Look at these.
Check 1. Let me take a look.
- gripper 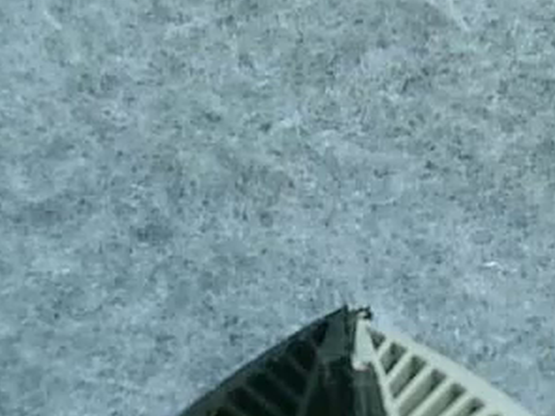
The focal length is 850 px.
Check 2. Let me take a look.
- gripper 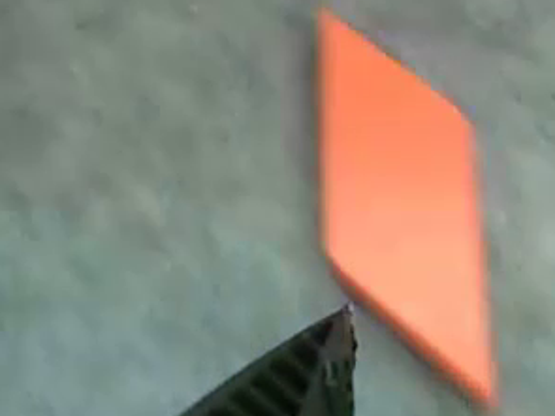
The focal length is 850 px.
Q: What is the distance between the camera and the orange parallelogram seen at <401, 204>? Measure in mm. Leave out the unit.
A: 147
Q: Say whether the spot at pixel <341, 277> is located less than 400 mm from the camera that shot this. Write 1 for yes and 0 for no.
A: 1
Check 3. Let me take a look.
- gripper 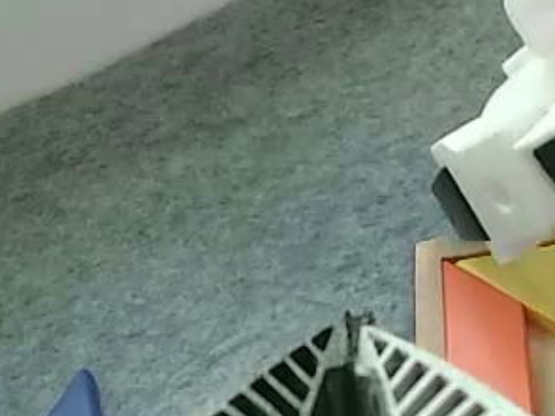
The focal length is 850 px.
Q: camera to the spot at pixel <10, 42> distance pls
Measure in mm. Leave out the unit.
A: 464
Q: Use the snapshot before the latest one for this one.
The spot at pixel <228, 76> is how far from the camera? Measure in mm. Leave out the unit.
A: 170
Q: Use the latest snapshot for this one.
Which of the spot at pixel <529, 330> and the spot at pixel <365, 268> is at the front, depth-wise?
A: spot at pixel <529, 330>
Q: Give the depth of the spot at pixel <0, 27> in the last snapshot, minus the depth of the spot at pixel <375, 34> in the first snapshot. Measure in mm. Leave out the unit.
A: 322
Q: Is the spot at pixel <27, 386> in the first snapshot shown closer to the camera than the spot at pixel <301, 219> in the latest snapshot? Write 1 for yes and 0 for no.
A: 1
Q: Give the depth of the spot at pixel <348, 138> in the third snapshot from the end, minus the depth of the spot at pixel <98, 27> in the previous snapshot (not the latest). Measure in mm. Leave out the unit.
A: -43
